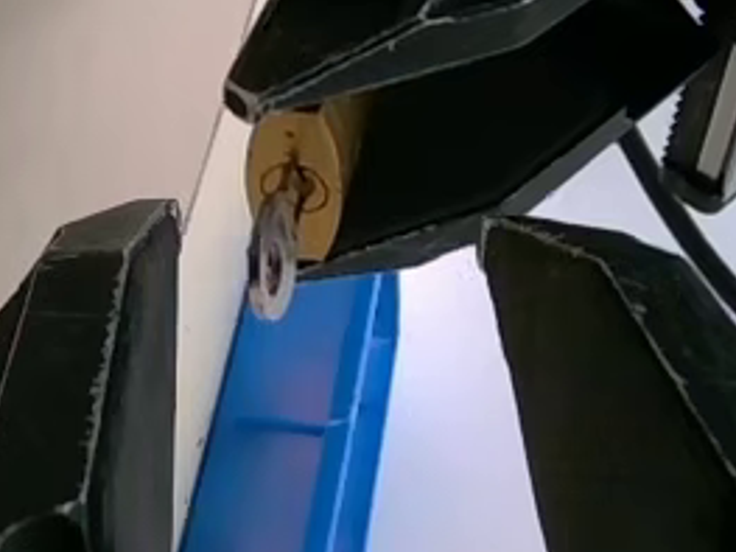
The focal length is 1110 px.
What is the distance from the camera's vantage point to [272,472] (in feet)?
1.455

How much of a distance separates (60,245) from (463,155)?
59 millimetres

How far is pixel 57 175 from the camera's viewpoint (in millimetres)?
245

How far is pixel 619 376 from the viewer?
8.0 cm

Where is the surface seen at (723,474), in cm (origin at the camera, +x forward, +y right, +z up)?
(6.8, 2.1, -1.2)

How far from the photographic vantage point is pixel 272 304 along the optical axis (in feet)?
0.396

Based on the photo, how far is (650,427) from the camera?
2.98 inches

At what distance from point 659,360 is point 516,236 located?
1.23 inches

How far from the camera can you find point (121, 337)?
0.243 feet

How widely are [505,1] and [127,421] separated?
0.057m

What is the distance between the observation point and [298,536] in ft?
1.403

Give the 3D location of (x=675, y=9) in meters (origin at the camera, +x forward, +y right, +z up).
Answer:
(0.151, 0.042, 0.036)

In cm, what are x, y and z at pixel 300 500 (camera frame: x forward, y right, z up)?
(43.5, -2.6, -8.6)

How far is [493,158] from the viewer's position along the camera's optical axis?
0.135 m

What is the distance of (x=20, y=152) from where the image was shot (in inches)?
8.71

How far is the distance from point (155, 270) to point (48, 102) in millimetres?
153
